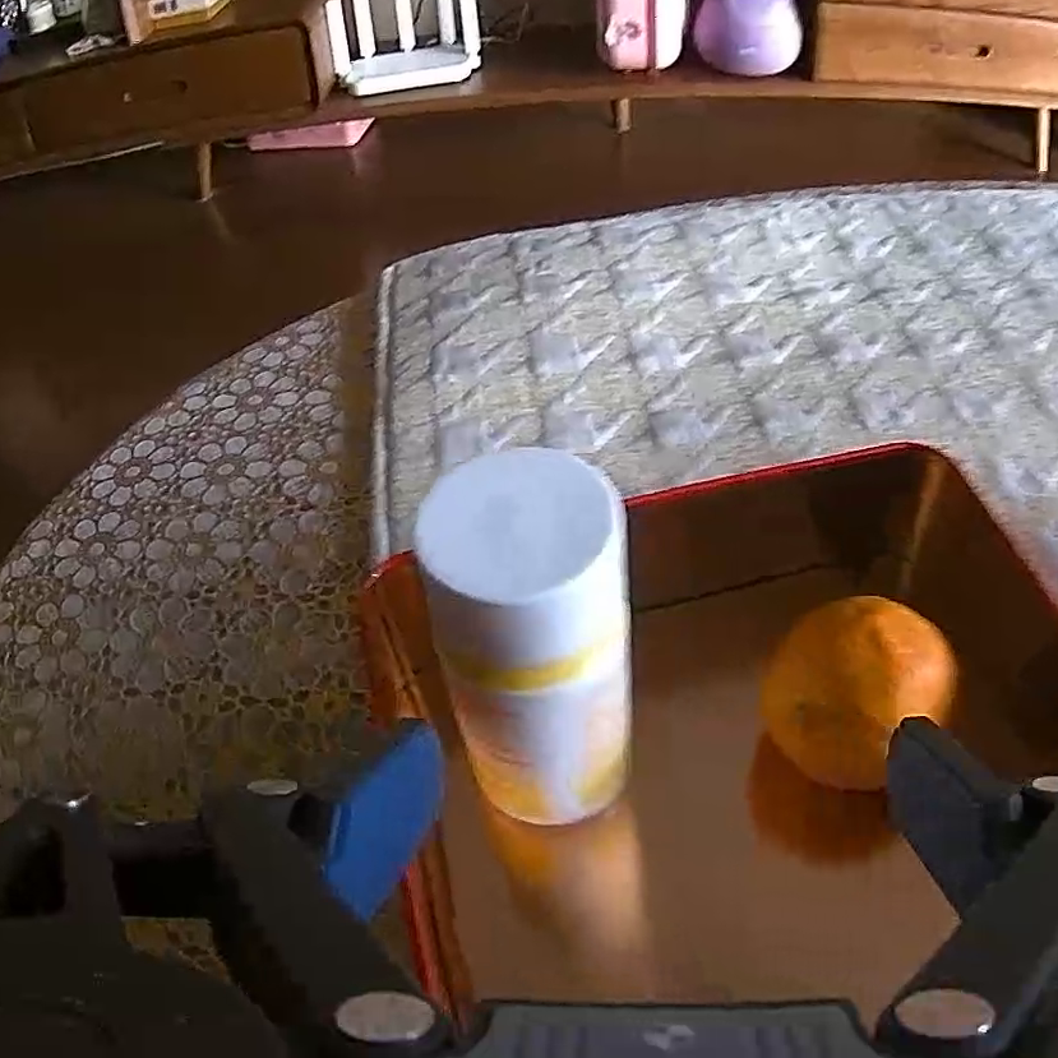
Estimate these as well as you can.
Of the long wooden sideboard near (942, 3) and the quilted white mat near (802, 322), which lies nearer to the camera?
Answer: quilted white mat
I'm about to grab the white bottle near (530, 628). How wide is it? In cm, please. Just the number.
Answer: 4.4
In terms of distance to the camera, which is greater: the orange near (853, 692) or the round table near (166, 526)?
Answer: round table
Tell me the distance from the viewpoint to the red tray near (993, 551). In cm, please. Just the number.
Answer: 26.8
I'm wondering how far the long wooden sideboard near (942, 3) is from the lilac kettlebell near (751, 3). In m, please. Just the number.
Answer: 0.320
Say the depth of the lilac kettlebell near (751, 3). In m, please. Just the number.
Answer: 1.389
